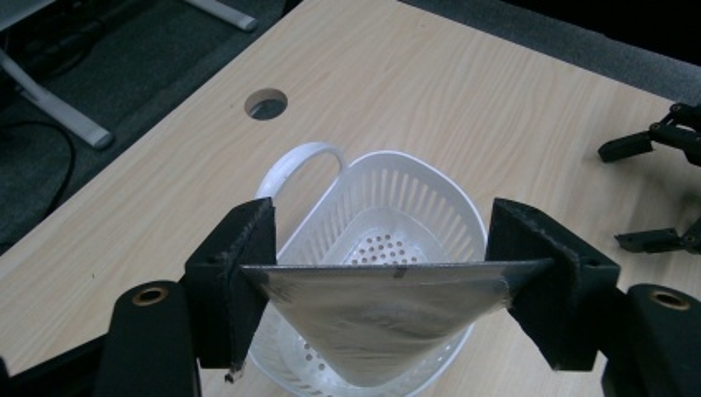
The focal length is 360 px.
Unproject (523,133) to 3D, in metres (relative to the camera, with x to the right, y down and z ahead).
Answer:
(0.187, -0.069, 0.382)

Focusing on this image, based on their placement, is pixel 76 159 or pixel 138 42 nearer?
pixel 76 159

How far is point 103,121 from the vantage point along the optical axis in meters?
1.262

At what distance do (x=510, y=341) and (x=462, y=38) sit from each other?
0.363m

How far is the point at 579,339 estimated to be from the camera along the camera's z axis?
2.73 inches

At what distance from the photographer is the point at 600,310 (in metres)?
0.067

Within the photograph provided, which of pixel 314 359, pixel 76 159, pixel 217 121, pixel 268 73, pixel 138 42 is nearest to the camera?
pixel 314 359

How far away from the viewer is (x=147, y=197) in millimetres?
352

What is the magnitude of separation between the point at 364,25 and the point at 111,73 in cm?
133.5

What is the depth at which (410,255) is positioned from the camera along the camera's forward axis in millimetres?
313

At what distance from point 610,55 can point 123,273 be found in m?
1.644

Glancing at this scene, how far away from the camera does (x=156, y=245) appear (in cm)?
32.6

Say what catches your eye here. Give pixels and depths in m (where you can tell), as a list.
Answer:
- basket (414, 162): 0.245 m
- pouch (372, 305)

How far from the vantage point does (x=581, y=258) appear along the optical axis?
67 mm

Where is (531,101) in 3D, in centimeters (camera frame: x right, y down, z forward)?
(20.7, -10.9, 40.3)

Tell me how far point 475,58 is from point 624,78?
1179mm

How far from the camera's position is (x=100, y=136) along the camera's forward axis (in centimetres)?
118.2

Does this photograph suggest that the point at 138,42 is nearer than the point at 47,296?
No
